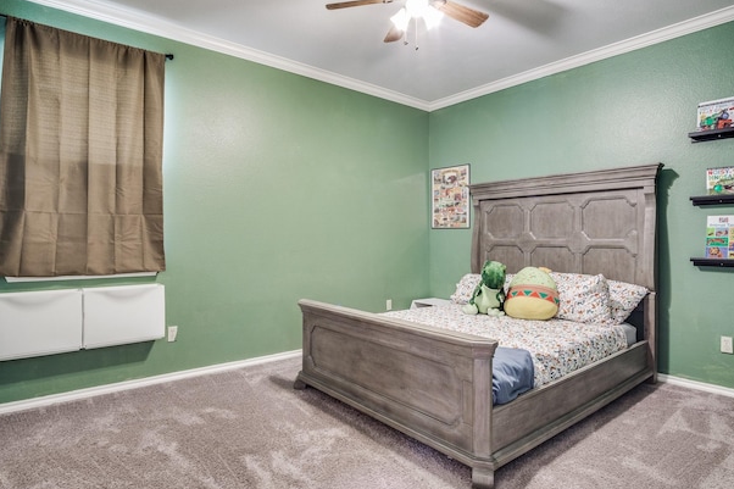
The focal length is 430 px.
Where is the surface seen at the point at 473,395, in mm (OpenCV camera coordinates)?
(484, 687, 1952)

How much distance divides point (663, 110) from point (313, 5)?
2.75 meters

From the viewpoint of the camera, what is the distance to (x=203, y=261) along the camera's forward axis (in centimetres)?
339

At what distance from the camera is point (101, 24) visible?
2944 millimetres

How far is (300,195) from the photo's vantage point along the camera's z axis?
399 cm

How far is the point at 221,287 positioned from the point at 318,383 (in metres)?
1.20

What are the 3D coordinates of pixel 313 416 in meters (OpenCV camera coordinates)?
(-0.33, 1.06, 2.64)

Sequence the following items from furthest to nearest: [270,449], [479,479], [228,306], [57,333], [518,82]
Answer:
1. [518,82]
2. [228,306]
3. [57,333]
4. [270,449]
5. [479,479]

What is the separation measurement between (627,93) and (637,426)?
2.55 metres

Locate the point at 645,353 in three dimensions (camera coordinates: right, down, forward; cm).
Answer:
(207, 81, 321)

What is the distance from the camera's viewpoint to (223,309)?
11.5 ft

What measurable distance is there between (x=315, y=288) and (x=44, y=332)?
6.89 ft

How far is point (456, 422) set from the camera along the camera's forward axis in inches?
80.1

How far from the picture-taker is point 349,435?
239 centimetres

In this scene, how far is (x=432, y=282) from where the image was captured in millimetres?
5063

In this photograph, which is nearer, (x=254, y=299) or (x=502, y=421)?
(x=502, y=421)

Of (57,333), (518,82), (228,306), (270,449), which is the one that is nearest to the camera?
(270,449)

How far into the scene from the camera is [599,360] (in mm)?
2733

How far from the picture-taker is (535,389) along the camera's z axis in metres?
2.21

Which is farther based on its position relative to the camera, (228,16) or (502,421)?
(228,16)

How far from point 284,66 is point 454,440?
3316 millimetres

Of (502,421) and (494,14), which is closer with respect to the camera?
(502,421)

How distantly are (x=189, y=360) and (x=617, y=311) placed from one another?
3.29 m
